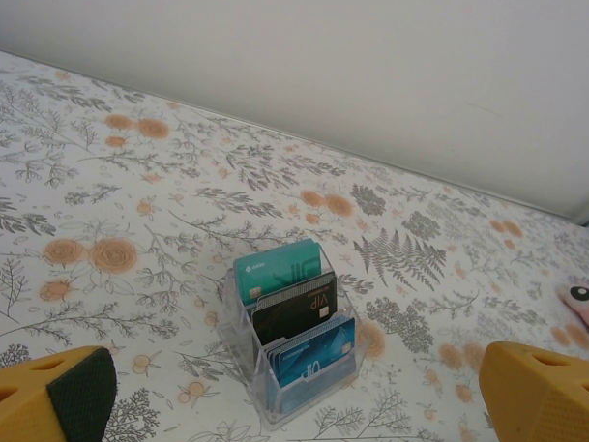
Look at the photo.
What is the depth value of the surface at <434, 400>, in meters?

0.377 m

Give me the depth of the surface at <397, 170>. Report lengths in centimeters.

65.3 cm

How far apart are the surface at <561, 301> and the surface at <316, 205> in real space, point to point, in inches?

16.2 in

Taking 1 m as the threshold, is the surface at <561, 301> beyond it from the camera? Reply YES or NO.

NO

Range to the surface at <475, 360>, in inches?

17.1 in

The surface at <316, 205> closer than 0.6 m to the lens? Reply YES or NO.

YES

